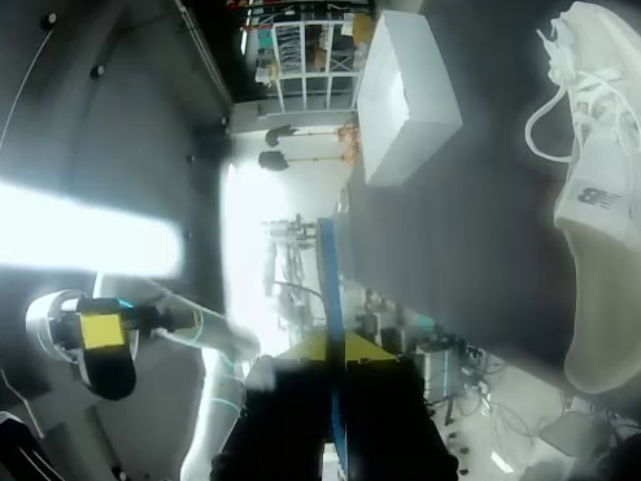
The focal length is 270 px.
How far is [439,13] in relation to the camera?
348mm

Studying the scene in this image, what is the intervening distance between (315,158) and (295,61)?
185.6cm

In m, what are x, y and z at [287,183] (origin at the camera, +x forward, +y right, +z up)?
(4.841, -0.603, 1.022)

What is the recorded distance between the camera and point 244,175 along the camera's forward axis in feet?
16.051

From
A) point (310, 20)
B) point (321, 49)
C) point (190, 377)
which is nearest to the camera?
point (310, 20)

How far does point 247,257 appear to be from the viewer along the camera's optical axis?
15.909 ft

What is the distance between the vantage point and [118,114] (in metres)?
2.256

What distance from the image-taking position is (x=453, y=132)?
413mm

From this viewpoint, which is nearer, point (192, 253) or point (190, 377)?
point (190, 377)

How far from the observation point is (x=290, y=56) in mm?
3255

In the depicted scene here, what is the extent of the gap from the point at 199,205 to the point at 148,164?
180.1 centimetres

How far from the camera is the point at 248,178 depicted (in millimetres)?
4887

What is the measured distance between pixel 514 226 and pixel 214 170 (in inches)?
209.12

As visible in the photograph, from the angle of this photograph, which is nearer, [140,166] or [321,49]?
[140,166]

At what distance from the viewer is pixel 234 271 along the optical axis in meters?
4.856

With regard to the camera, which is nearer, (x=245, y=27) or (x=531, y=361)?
(x=531, y=361)

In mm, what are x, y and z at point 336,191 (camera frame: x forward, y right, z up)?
(4786, 280, 870)

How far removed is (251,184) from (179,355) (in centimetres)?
323.1

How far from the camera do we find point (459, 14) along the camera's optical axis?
292mm

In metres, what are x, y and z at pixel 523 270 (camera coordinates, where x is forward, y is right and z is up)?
(0.275, 0.255, -0.040)

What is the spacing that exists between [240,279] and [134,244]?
2.276 metres

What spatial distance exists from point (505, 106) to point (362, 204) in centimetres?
109.9

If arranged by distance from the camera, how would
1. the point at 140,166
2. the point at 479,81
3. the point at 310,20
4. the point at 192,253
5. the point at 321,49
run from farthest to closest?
the point at 192,253 → the point at 321,49 → the point at 140,166 → the point at 310,20 → the point at 479,81
